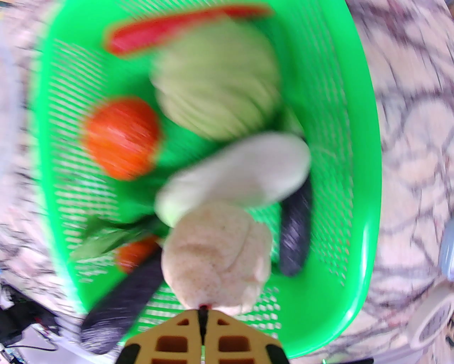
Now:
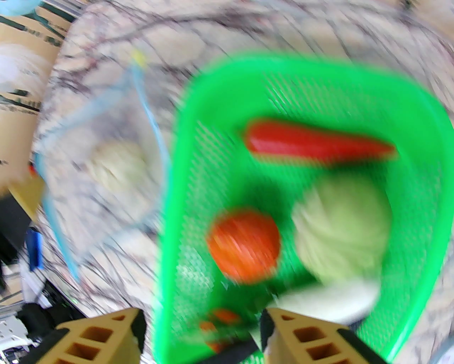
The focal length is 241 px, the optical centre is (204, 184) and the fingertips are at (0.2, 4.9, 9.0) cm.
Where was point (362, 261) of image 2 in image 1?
[250, 90]
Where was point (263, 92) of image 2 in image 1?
[115, 4]
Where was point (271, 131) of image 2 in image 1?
[128, 30]
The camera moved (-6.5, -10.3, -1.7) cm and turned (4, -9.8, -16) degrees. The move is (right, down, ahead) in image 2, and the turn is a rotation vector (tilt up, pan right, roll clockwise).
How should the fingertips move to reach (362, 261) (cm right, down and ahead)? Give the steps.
Same point in image 1: (250, 90)
Lens distortion: too large to triangulate
Estimated depth ≈ 15.2 cm
Right of the camera ≈ 12.8 cm
Down from the camera ≈ 6.3 cm
From the fingertips = (right, down, depth) - fingertips = (12.8, 6.3, 15.2) - (0.2, 4.9, 9.0) = (12.6, 1.4, 6.2) cm
Between the fingers? no
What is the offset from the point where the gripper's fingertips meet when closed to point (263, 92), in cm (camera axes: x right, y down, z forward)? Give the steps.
Same point in image 1: (115, 4)
Lens distortion: too large to triangulate
Estimated depth ≈ 21.8 cm
Right of the camera ≈ 5.8 cm
Down from the camera ≈ -9.0 cm
From the fingertips = (right, down, depth) - fingertips = (5.8, -9.0, 21.8) - (0.2, 4.9, 9.0) = (5.6, -13.9, 12.8) cm
Between the fingers? no
